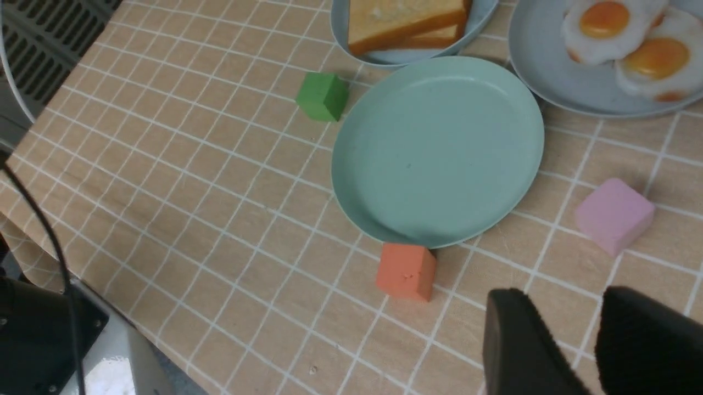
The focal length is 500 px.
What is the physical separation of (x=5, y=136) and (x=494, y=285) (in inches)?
36.24

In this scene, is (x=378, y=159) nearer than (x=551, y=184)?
No

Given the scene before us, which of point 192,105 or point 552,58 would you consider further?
point 192,105

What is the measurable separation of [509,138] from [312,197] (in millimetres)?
189

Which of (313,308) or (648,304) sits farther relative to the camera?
(313,308)

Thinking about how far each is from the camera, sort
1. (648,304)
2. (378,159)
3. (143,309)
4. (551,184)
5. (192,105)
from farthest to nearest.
(192,105), (143,309), (378,159), (551,184), (648,304)

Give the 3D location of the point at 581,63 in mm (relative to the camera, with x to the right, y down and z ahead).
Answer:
(185, -121, 422)

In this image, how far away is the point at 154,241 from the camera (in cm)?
53.9

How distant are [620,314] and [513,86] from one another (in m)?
0.356

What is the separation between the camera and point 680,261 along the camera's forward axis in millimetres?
339

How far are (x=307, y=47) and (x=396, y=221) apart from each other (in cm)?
25.3

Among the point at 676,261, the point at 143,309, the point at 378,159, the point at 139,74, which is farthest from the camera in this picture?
the point at 139,74

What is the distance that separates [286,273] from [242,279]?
0.158 feet

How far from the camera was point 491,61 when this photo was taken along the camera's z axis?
46.5cm

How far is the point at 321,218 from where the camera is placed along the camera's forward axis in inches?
18.38

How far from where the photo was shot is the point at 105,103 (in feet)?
2.219

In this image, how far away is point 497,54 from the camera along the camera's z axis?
464mm

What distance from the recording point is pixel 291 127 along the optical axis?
527mm

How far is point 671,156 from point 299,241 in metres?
0.311

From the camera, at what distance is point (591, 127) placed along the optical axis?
1.313ft

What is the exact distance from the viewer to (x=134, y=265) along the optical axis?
1.758ft

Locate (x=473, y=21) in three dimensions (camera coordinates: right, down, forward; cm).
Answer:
(10.8, -18.1, 48.7)

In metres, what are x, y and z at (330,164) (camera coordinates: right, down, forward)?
(-0.031, -0.041, 0.487)
